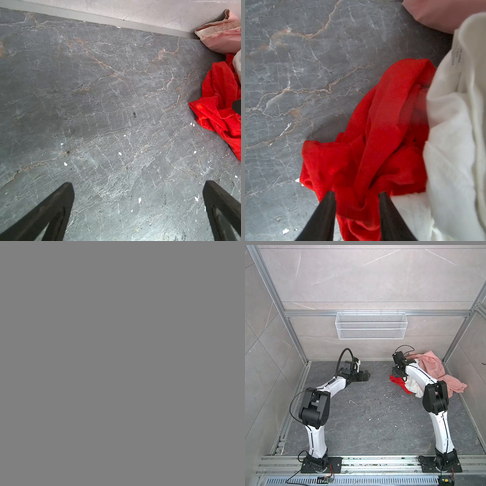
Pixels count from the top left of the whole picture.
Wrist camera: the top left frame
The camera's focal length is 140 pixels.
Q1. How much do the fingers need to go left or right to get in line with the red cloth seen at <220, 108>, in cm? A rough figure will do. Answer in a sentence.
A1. Centering the tool tip on the red cloth seen at <220, 108> calls for a sideways translation of 17 centimetres to the right.

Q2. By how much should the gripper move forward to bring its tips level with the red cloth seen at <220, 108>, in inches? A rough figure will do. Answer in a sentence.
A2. In the pointing direction, the distance still to close between the jaws and the red cloth seen at <220, 108> is 8 inches.

